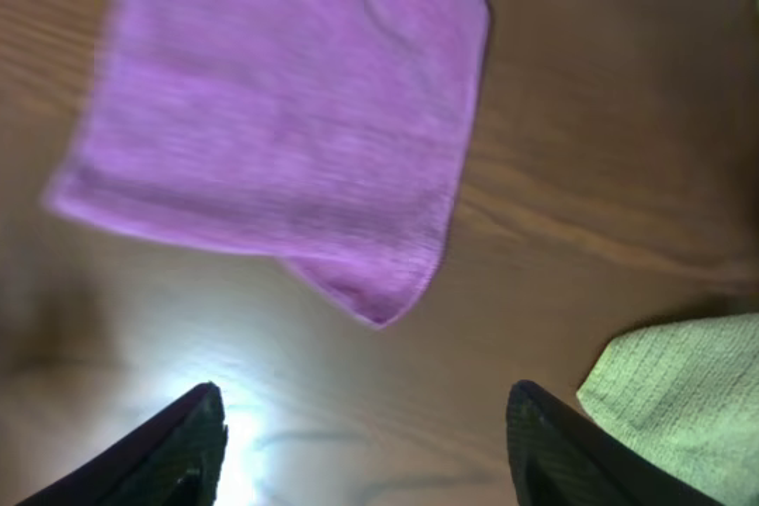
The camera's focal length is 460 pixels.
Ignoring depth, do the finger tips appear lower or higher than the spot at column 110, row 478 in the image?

Higher

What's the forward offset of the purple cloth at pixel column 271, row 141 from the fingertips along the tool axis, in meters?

0.290m

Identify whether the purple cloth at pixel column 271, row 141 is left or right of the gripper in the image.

Left

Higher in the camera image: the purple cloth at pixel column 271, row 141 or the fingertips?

The purple cloth at pixel column 271, row 141

